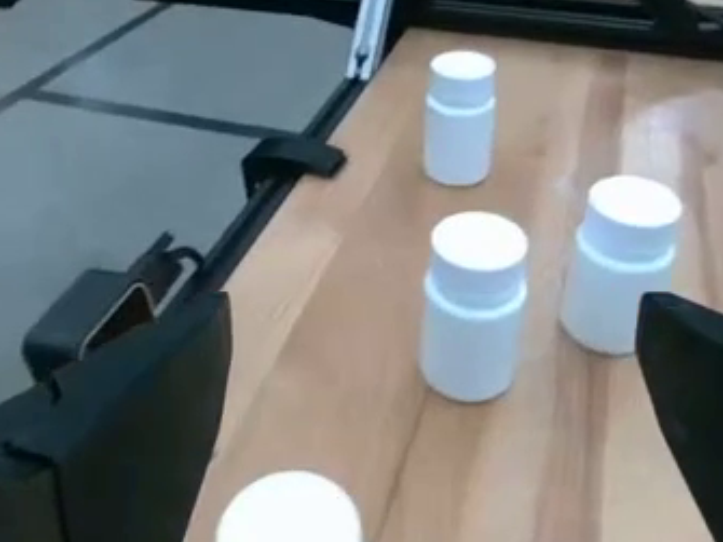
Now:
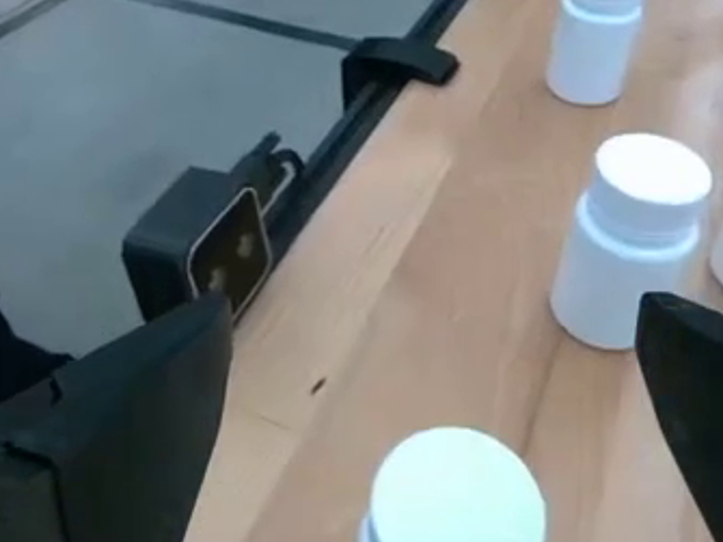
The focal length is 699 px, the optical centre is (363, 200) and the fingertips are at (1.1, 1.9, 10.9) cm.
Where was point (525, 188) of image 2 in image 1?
[403, 264]
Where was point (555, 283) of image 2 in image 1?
[421, 347]
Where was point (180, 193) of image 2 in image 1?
[76, 293]
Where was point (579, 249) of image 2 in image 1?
[432, 315]
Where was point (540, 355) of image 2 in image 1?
[410, 412]
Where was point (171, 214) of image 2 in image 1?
[68, 313]
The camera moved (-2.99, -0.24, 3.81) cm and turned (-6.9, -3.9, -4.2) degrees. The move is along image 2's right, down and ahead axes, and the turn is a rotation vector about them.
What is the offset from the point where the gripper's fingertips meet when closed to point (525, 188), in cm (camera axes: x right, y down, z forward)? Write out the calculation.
Match in image 1: (403, 264)
Lens distortion: small
With the camera's turn undone = (403, 264) rotated by (6.9, 3.9, 4.2) degrees = (449, 184)
Parallax in x = 449 - 525 = -76 px
Pixels from centre = 449 - 363 = 86 px
Depth = (focal length · move right - pixels from centre · move ahead) / parallax = (699 · (-2.99) - 86 · 3.81) / (-76) = (-2090.01 - 327.66) / (-76) = -2417.67 / (-76) = 31.8 cm
Right of the camera = (x - centre x) · depth / focal length = (525 - 363) · 31.8 / 699 = 7.4 cm
Down from the camera = (y - centre y) · depth / focal length = (188 - 200) · 31.8 / 699 = -0.5 cm
Offset = (right, down, depth) - fingertips = (7.4, -0.5, 31.8) - (1.1, 1.9, 10.9) = (6.3, -2.4, 20.9) cm
Would the fingertips close on that exact spot? no
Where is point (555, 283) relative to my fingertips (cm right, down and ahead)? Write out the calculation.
Match in image 1: (421, 347)
Lens distortion: small
With the camera's turn undone = (421, 347) rotated by (6.9, 3.9, 4.2) degrees = (460, 267)
Parallax in x = 460 - 555 = -95 px
Pixels from centre = 460 - 363 = 97 px
Depth = (focal length · move right - pixels from centre · move ahead) / parallax = (699 · (-2.99) - 97 · 3.81) / (-95) = (-2090.01 - 369.57) / (-95) = -2459.58 / (-95) = 25.9 cm
Right of the camera = (x - centre x) · depth / focal length = (555 - 363) · 25.9 / 699 = 7.1 cm
Down from the camera = (y - centre y) · depth / focal length = (283 - 200) · 25.9 / 699 = 3.1 cm
Offset = (right, down, depth) - fingertips = (7.1, 3.1, 25.9) - (1.1, 1.9, 10.9) = (6.0, 1.2, 15.0) cm
Would the fingertips close on that exact spot? no
